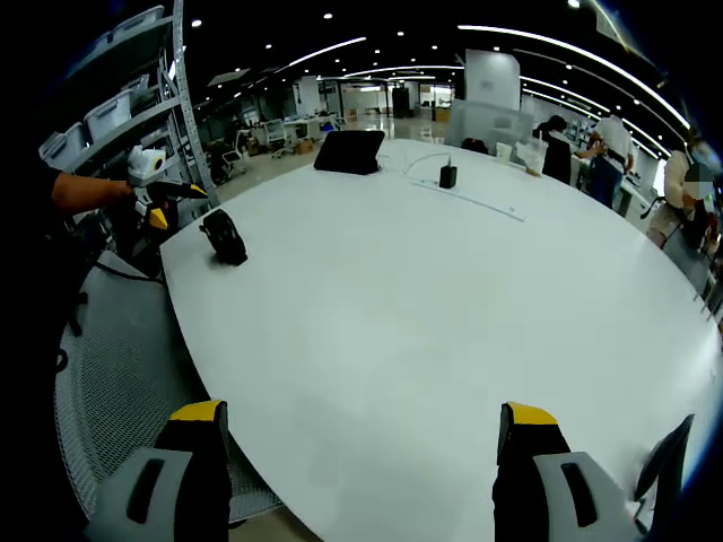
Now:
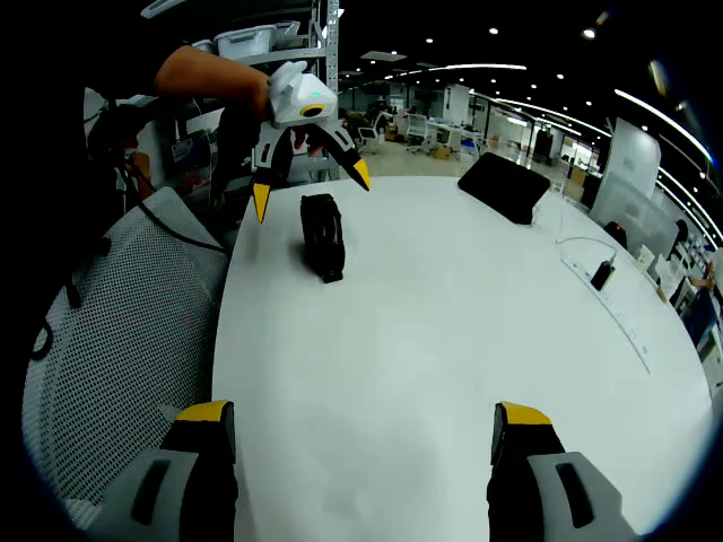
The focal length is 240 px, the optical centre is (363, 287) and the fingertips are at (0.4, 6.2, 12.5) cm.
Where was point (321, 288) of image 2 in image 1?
[237, 270]
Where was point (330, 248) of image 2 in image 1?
[233, 243]
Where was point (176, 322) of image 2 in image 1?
[150, 333]
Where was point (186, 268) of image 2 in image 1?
[142, 298]
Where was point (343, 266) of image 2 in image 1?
[245, 250]
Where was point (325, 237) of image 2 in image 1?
[227, 235]
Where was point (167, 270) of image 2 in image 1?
[130, 301]
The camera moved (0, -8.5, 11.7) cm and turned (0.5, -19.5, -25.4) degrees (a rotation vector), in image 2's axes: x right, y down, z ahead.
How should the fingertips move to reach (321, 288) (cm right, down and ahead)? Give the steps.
Match in image 1: (237, 270)
Lens distortion: too large to triangulate
Estimated depth: about 27.9 cm
Right of the camera = (x - centre x) * depth / focal length = (321 - 363) * 27.9 / 240 = -4.9 cm
Down from the camera = (y - centre y) * depth / focal length = (288 - 287) * 27.9 / 240 = 0.1 cm
Offset = (right, down, depth) - fingertips = (-4.9, 0.1, 27.9) - (0.4, 6.2, 12.5) = (-5.3, -6.1, 15.4) cm
Between the fingers? no
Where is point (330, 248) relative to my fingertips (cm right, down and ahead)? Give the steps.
Match in image 1: (233, 243)
Lens distortion: too large to triangulate
Estimated depth: about 28.3 cm
Right of the camera = (x - centre x) * depth / focal length = (330 - 363) * 28.3 / 240 = -3.9 cm
Down from the camera = (y - centre y) * depth / focal length = (248 - 287) * 28.3 / 240 = -4.6 cm
Offset = (right, down, depth) - fingertips = (-3.9, -4.6, 28.3) - (0.4, 6.2, 12.5) = (-4.3, -10.8, 15.8) cm
Between the fingers? no
